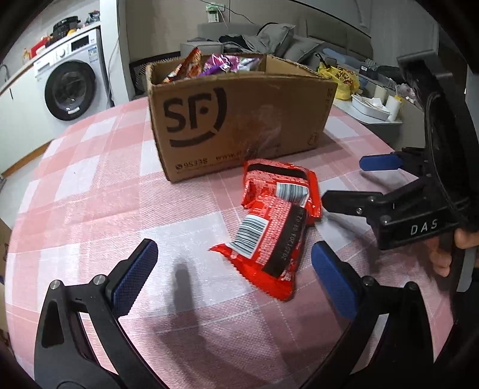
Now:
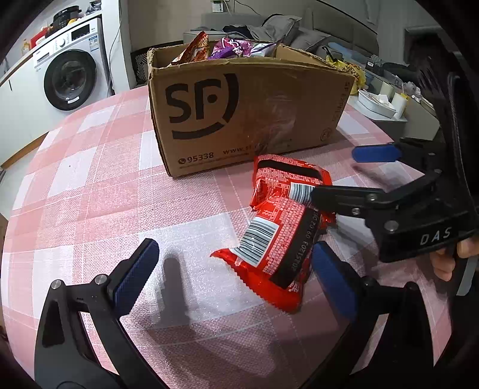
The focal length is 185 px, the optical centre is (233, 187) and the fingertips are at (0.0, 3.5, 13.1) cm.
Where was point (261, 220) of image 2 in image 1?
[253, 216]
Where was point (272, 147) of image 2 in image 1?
[261, 152]
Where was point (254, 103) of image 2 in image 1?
[242, 113]
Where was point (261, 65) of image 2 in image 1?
[246, 79]
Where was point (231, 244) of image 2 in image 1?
[225, 239]
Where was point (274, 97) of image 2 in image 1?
[260, 107]
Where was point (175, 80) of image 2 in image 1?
[171, 95]
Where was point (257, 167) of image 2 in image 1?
[246, 170]
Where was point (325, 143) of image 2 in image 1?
[314, 147]
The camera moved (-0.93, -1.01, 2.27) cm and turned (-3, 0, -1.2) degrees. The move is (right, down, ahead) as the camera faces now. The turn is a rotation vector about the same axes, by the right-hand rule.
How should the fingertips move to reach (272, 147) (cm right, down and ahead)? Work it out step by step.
Same point in image 1: (261, 152)
Lens distortion: small
With the camera's turn undone = (261, 152) rotated by (3, 0, 1.2) degrees = (262, 142)
Parallax in x = 262 - 272 = -10 px
Pixels from centre = 262 - 233 = 29 px
Depth = (focal length * move right - pixels from centre * move ahead) / parallax = (185 * (-0.93) - 29 * 2.27) / (-10) = (-172.05 - 65.83) / (-10) = -237.88 / (-10) = 23.8 cm
Right of the camera ≈ 5.2 cm
Down from the camera ≈ -5.4 cm
Offset = (right, down, depth) - fingertips = (5.2, -5.4, 23.8) - (0.0, 3.5, 13.1) = (5.2, -8.9, 10.7) cm
Between the fingers? no
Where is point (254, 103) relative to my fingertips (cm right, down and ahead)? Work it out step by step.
Same point in image 1: (242, 113)
Lens distortion: too large to triangulate
Depth by eye ≈ 17.5 cm
Right of the camera ≈ 2.2 cm
Down from the camera ≈ -8.7 cm
Offset = (right, down, depth) - fingertips = (2.2, -8.7, 17.5) - (0.0, 3.5, 13.1) = (2.2, -12.2, 4.4) cm
Between the fingers? no
